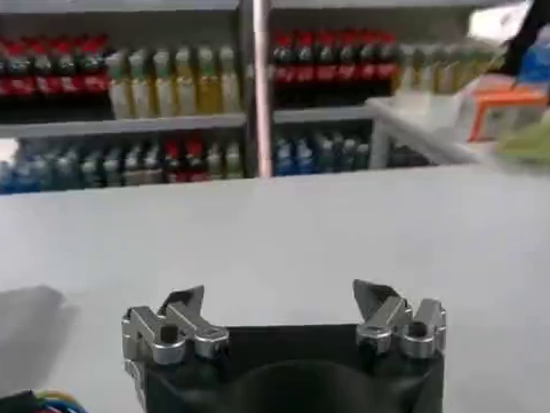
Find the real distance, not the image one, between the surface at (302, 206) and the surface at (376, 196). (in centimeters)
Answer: I'd say 11.2 cm.
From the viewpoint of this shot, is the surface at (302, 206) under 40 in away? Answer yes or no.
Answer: yes
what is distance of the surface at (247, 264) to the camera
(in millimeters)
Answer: Close to 393 mm.
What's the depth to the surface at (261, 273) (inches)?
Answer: Somewhere near 14.9 in.
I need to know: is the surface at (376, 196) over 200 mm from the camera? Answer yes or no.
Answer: yes
